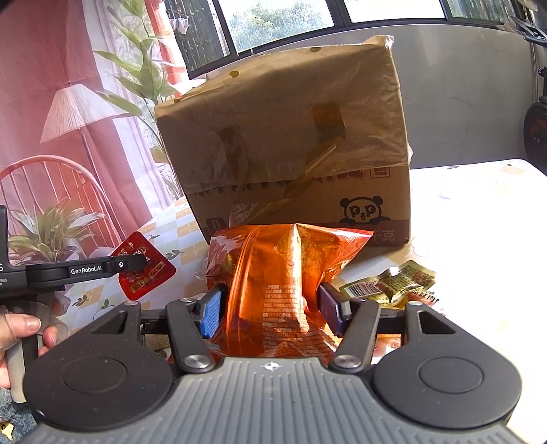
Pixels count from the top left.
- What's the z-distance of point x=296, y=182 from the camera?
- 24.7 centimeters
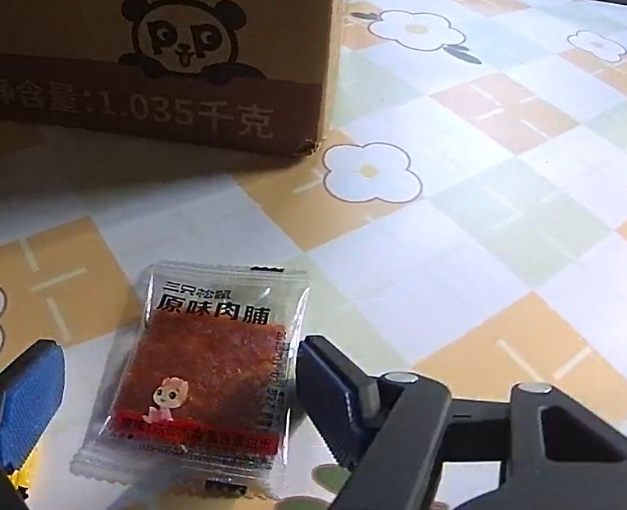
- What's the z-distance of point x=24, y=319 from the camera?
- 17.7 centimeters
